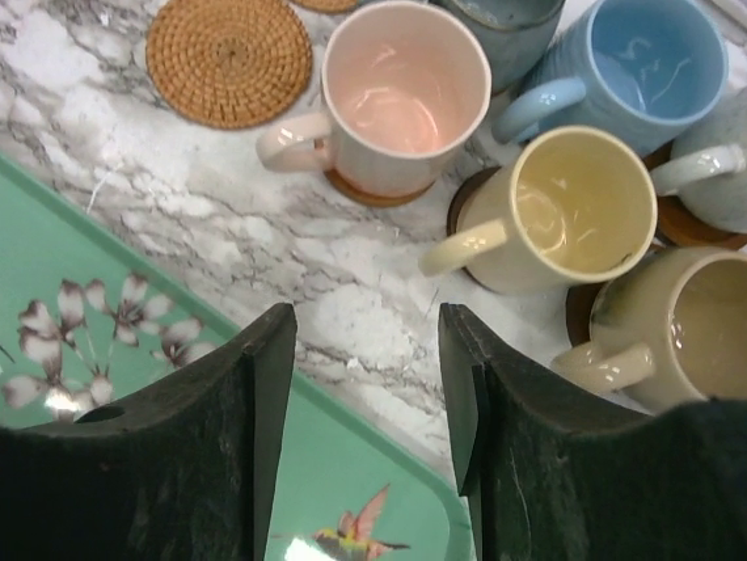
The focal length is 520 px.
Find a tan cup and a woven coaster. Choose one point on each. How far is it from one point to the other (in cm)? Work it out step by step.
Tan cup: pixel (564, 216), depth ~ 34.6 cm
Woven coaster: pixel (228, 49), depth ~ 34.4 cm
Difference across the image ~ 25.2 cm
Depth difference = 34.6 - 34.4 = 0.2 cm
Straight-line distance = sqrt(difference across the image**2 + depth difference**2) = sqrt(25.2**2 + 0.2**2) = 25.2 cm
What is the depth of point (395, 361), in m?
0.333
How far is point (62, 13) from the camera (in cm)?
33.5
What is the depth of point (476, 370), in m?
0.094
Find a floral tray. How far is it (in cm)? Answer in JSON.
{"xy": [77, 324], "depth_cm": 30.2}
